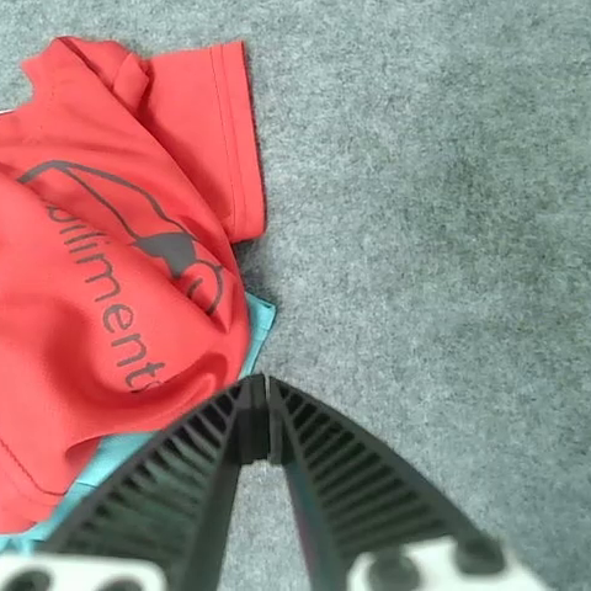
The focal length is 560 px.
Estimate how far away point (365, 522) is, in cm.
8.5
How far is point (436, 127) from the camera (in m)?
0.254
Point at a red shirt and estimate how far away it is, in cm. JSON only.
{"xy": [56, 246], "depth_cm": 20.5}
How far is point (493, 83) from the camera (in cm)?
25.1
